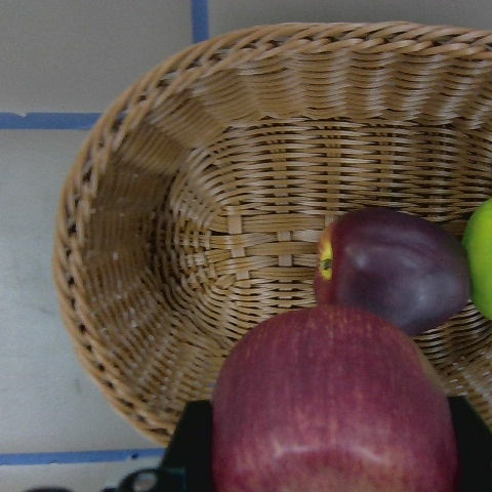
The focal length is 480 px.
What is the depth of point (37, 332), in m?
0.321
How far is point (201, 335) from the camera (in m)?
0.325
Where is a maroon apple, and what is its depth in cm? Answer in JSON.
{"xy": [326, 404], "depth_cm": 11.2}
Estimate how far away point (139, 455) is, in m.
0.352
